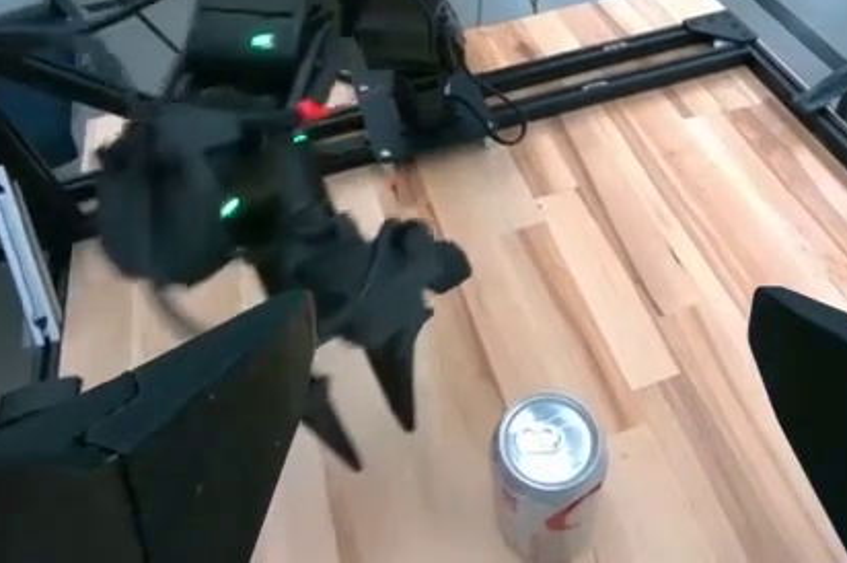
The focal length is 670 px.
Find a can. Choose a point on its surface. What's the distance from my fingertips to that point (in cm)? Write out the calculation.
Where the fingertips would meet: pixel (541, 311), depth ~ 10.9 cm
Can: pixel (549, 442), depth ~ 35.0 cm
Forward = object depth - fingertip depth = 35.0 - 10.9 = 24.1 cm
Right of the fingertips ~ 2.8 cm
Down from the fingertips ~ 11.0 cm
Total distance = sqrt(forward**2 + right**2 + down**2) = sqrt(24.1**2 + 2.8**2 + 11.0**2) = 26.6 cm
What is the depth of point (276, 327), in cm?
8.9
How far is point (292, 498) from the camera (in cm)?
46.2
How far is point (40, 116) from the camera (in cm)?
72.3
